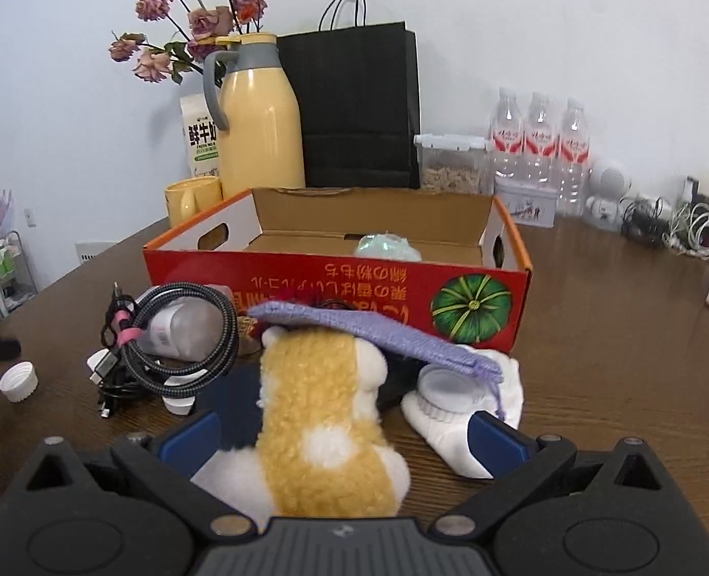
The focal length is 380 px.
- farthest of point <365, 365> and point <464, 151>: point <464, 151>
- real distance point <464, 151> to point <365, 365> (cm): 49
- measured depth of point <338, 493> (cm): 13
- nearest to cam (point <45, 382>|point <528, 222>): point <45, 382>
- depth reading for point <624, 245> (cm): 51
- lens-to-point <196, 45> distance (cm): 52
